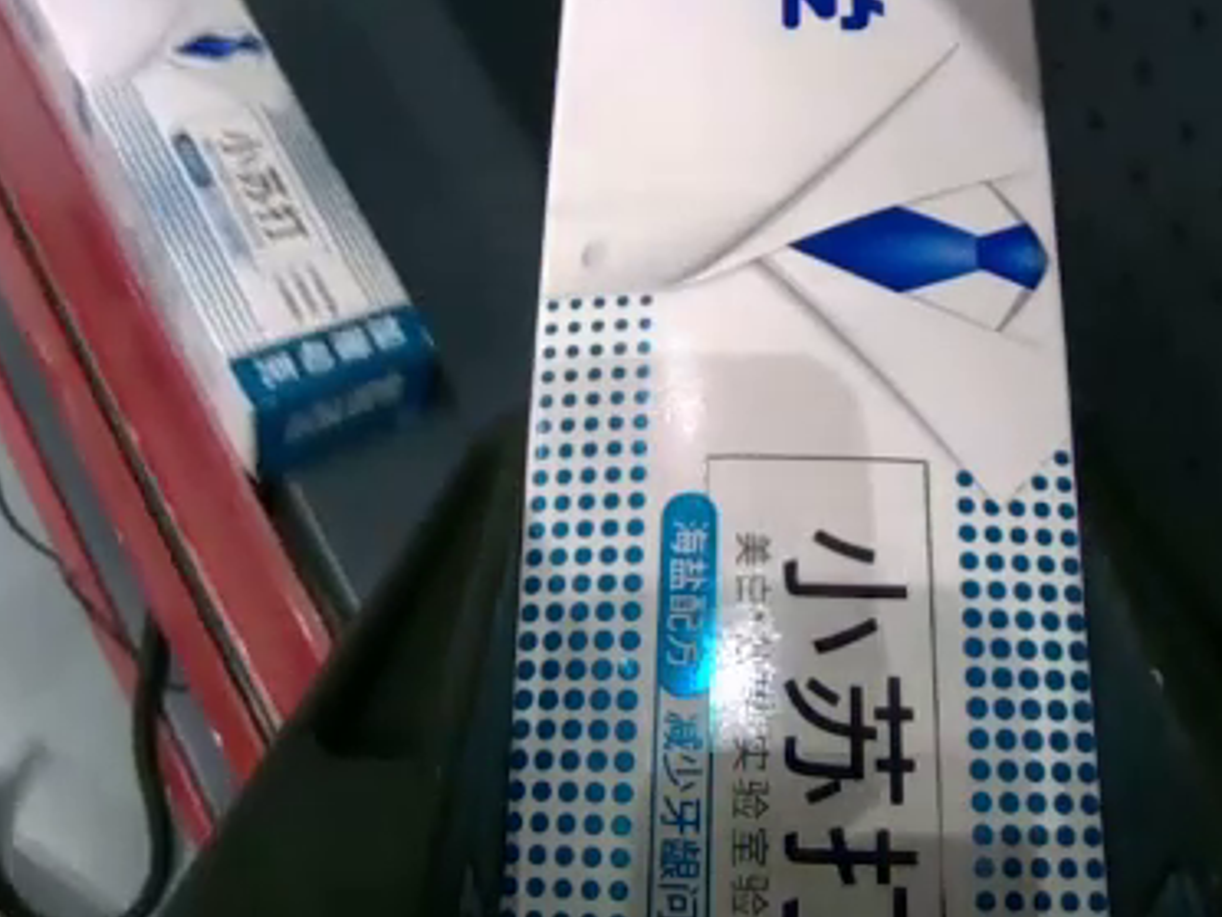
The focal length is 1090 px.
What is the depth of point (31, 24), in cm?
33.5
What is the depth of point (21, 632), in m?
1.090
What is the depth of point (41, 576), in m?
1.112
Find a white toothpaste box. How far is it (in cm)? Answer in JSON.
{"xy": [254, 248], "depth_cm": 30.7}
